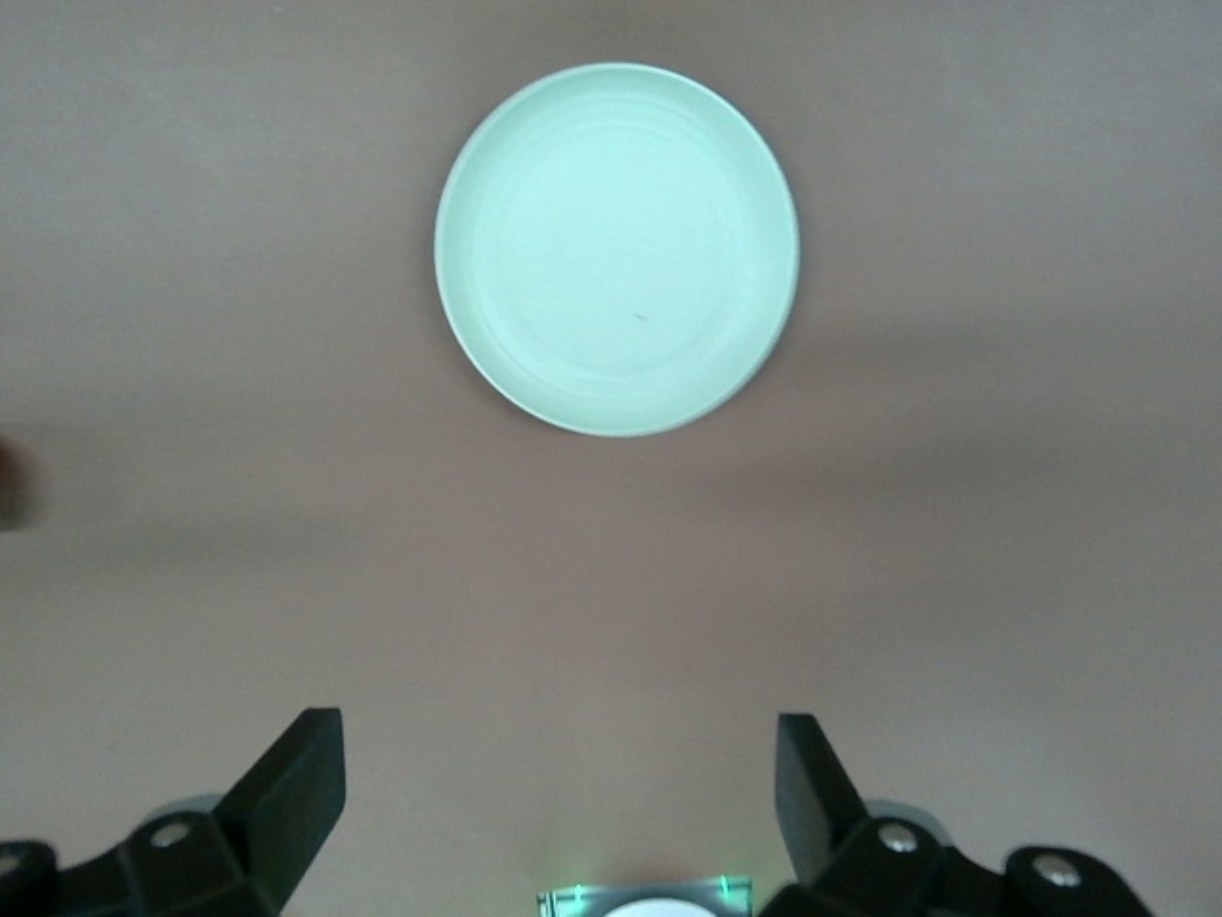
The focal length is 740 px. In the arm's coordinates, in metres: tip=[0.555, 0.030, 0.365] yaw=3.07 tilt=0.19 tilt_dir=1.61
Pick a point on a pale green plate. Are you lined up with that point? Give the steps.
Pale green plate: pixel (619, 251)
Where the gripper would land: (582, 393)
Error right in the image ≈ 0.025 m
Error up in the image ≈ 0.092 m
Image right, in the arm's axes = (cos(yaw), sin(yaw)) = (cos(3.07), sin(3.07)) = (-0.997, 0.072)
Image up, in the arm's axes = (-sin(yaw), cos(yaw)) = (-0.072, -0.997)
Move = error right × image right + error up × image up = 0.025 × (-0.997, 0.072) + 0.092 × (-0.072, -0.997) = (-0.032, -0.090) m
Target = tip + move = (0.555, 0.030) + (-0.032, -0.090) = (0.523, -0.060) m
Length of the move = √((-0.032)² + (-0.090)²) = 0.096 m
Lined up (within 0.02 m)? 0.096 ≥ 0.02, so no
